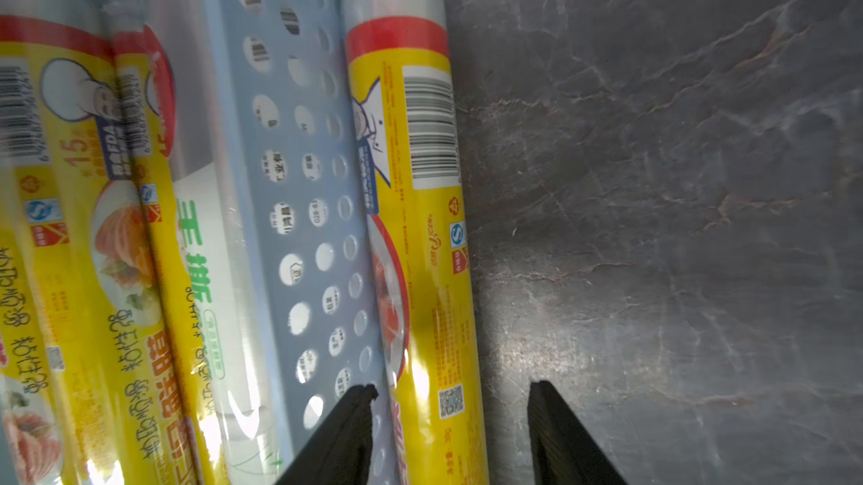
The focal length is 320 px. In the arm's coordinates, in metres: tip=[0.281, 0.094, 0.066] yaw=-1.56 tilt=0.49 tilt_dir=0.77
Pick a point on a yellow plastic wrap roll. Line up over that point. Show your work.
Yellow plastic wrap roll: at (422, 248)
Where the gripper would land: (481, 350)
Error right in the picture: about -0.019 m
Error up in the picture: about 0.042 m
Picture right, in the arm's axes = (cos(yaw), sin(yaw)) = (cos(-1.56), sin(-1.56)) = (0.011, -1.000)
Picture up, in the arm's axes = (-sin(yaw), cos(yaw)) = (1.000, 0.011)
Move = error right * picture right + error up * picture up = -0.019 * (0.011, -1.000) + 0.042 * (1.000, 0.011) = (0.042, 0.019) m
New position = tip + move = (0.281, 0.094) + (0.042, 0.019) = (0.323, 0.113) m
Length of the move = sqrt(0.042^2 + 0.019^2) = 0.046 m
Lined up before moving (within 0.02 m)? 0.046 >= 0.02, so no
